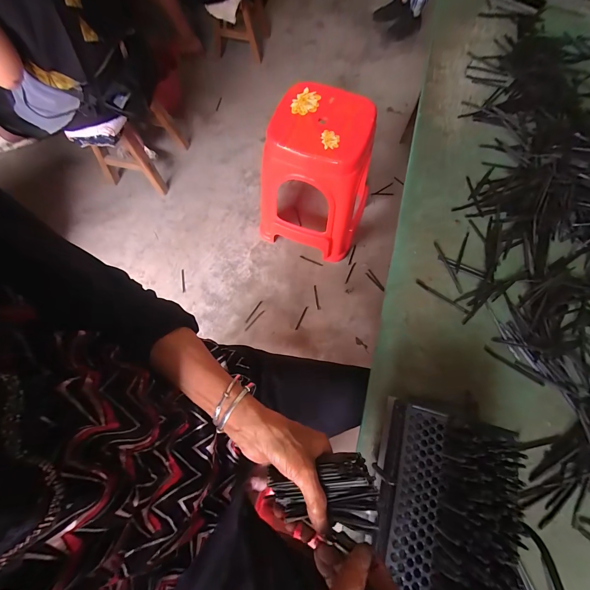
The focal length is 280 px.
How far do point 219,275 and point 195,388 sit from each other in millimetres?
879

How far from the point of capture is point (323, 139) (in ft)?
2.569

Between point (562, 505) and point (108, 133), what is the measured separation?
144.2cm

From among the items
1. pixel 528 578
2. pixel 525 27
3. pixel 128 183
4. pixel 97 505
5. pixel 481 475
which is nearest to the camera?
pixel 97 505

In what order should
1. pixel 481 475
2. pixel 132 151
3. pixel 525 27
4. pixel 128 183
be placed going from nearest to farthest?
pixel 481 475 → pixel 525 27 → pixel 132 151 → pixel 128 183

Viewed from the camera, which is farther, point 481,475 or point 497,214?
point 497,214

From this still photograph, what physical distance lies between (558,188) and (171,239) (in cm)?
127.7

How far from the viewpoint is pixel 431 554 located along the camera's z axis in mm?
305

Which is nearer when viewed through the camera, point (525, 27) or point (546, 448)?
point (546, 448)

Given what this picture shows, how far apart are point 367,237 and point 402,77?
0.774 metres

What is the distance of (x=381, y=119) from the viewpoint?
1413mm

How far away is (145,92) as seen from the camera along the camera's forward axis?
3.061 ft

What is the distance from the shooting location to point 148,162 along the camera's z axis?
1191mm

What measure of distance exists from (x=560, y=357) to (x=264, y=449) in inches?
19.38

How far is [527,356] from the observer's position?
45.9 cm

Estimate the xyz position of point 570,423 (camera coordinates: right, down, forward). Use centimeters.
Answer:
(42.3, 19.8, 42.6)

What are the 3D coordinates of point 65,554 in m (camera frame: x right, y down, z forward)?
(-0.163, 0.184, 0.206)

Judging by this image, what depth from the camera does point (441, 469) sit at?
1.099 feet

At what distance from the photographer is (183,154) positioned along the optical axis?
139.7 centimetres

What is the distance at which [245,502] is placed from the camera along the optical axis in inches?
18.79

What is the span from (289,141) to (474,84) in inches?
18.52

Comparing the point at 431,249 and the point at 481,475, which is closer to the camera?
the point at 481,475

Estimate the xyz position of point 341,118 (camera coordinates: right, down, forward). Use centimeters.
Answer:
(13.4, -51.5, 80.8)
